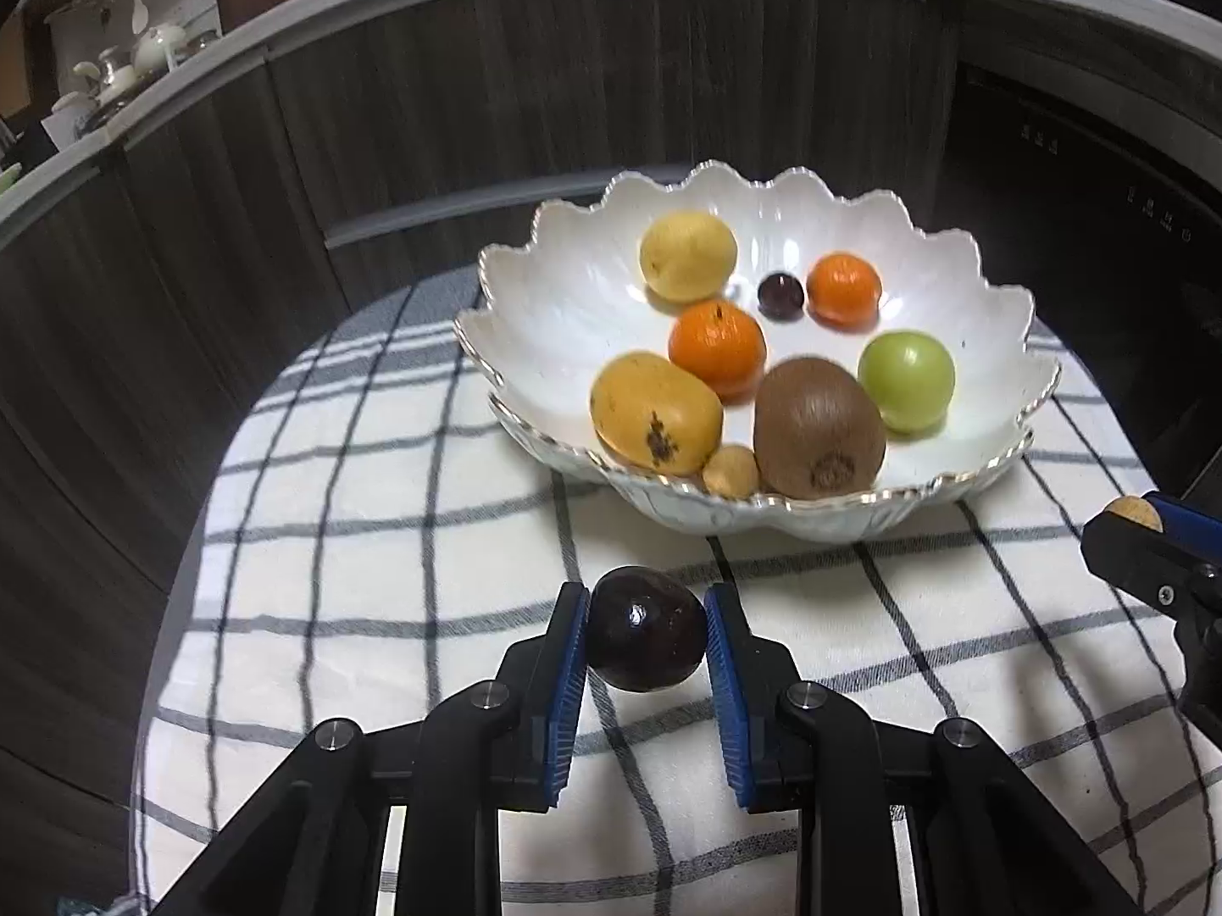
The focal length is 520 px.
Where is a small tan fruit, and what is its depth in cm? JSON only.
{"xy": [731, 473], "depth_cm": 20.1}
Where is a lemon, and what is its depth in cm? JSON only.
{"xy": [687, 255], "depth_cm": 27.2}
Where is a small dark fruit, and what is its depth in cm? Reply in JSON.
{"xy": [780, 295], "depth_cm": 28.4}
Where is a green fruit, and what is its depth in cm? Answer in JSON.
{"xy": [908, 382], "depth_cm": 20.8}
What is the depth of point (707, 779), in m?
0.15
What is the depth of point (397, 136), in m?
0.57
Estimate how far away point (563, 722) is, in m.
0.07
